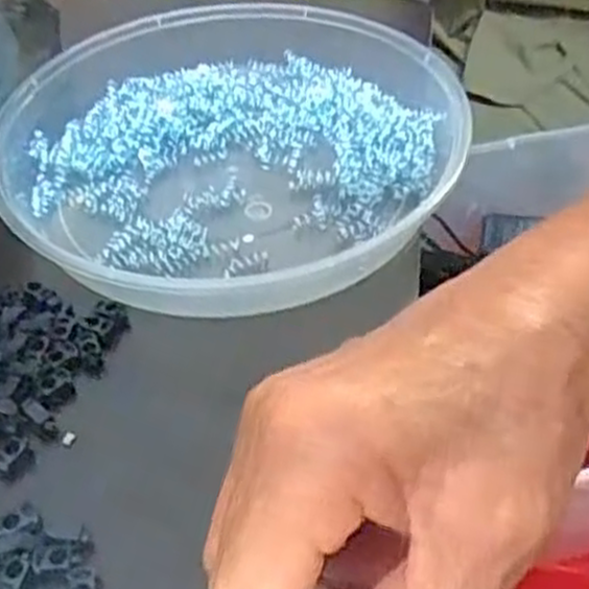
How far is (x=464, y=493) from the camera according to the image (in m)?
0.167

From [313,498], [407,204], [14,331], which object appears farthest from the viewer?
[407,204]

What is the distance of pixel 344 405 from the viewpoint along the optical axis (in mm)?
167

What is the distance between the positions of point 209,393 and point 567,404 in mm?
184

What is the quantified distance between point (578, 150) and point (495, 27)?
21.0 cm

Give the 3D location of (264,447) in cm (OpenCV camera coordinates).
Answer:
(-0.6, 3.2, 17.0)

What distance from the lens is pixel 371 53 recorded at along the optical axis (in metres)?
0.459

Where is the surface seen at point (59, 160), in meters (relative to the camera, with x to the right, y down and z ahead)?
(-0.125, -0.071, 0.421)

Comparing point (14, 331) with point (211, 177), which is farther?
point (211, 177)

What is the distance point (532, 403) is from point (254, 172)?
267mm

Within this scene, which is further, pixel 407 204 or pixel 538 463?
pixel 407 204

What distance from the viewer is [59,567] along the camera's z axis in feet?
0.891

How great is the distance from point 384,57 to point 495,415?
12.71 inches

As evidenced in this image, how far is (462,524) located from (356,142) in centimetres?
28.6

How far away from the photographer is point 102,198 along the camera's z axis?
0.407m

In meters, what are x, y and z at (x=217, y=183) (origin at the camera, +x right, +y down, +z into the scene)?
(-0.040, -0.057, 0.414)

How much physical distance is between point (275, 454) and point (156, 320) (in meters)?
0.196

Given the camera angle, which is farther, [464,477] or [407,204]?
[407,204]

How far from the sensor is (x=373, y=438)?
0.541 ft

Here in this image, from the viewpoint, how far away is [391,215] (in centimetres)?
39.0

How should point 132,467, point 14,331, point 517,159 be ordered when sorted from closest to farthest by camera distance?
point 132,467 → point 14,331 → point 517,159

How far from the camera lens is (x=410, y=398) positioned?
0.169 m

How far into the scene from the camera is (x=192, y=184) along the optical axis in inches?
16.26
